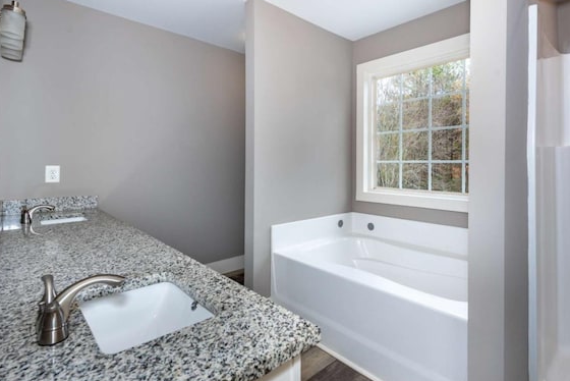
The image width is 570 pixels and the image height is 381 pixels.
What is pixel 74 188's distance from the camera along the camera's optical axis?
2.19 metres

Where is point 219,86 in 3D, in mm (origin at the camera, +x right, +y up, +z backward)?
(-664, 1043, -3052)

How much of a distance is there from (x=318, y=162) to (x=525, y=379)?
73.7 inches

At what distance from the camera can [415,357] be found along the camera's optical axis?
60.6 inches

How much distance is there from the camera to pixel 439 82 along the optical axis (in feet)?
8.35

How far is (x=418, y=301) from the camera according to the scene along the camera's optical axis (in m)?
1.53

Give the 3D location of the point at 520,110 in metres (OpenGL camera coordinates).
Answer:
(0.99, 0.33, -1.34)

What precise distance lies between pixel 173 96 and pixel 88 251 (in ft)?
6.27

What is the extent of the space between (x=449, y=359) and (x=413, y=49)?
7.35ft

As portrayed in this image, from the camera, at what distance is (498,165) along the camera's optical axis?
1.22 m

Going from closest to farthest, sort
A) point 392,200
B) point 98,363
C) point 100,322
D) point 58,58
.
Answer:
point 98,363 < point 100,322 < point 58,58 < point 392,200

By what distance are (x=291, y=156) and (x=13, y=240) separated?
1.79m

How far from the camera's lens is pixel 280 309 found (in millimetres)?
740

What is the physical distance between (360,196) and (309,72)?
1210 mm

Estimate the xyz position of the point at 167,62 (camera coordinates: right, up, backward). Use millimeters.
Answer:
(-1044, 1126, -2675)

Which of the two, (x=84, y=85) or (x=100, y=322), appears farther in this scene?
(x=84, y=85)

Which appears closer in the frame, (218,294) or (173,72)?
(218,294)

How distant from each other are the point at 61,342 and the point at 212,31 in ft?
9.01

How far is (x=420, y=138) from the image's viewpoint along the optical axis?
2655 millimetres

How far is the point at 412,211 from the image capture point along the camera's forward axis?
102 inches

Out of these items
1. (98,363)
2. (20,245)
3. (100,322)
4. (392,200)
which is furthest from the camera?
(392,200)

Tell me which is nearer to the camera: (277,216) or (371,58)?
(277,216)

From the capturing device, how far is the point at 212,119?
3.01m
